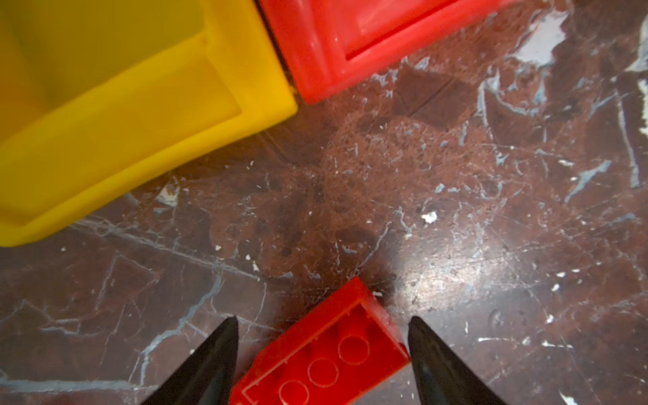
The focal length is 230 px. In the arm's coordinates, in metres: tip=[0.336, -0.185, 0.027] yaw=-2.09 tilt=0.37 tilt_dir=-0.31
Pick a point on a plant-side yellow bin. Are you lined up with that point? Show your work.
Plant-side yellow bin: at (136, 83)
Spot straight below the gripper: (321, 333)
Error right in the picture ~ -0.046 m
Error up in the picture ~ 0.083 m
Picture right, in the arm's axes = (cos(yaw), sin(yaw)) = (cos(-2.09), sin(-2.09)) = (-0.496, -0.868)
Picture up, in the arm's axes = (-sin(yaw), cos(yaw)) = (0.868, -0.496)
Move = error right * picture right + error up * picture up = -0.046 * (-0.496, -0.868) + 0.083 * (0.868, -0.496) = (0.095, -0.001) m
Target = tip + move = (0.336, -0.185) + (0.095, -0.001) = (0.431, -0.186) m
Distance to move = sqrt(0.095**2 + (-0.001)**2) = 0.095 m
Lined up (within 0.02 m)? 0.095 >= 0.02, so no
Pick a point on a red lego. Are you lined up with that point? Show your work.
Red lego: at (340, 350)
Spot straight below the gripper: (321, 333)
Error right in the picture ~ 0.008 m
Error up in the picture ~ -0.004 m
Picture right, in the arm's axes = (cos(yaw), sin(yaw)) = (cos(-2.09), sin(-2.09)) = (-0.496, -0.868)
Picture up, in the arm's axes = (-sin(yaw), cos(yaw)) = (0.868, -0.496)
Move = error right * picture right + error up * picture up = 0.008 * (-0.496, -0.868) + (-0.004) * (0.868, -0.496) = (-0.007, -0.005) m
Target = tip + move = (0.336, -0.185) + (-0.007, -0.005) = (0.329, -0.190) m
Distance to move = sqrt((-0.007)**2 + (-0.005)**2) = 0.009 m
Lined up (within 0.02 m)? 0.009 < 0.02, so yes
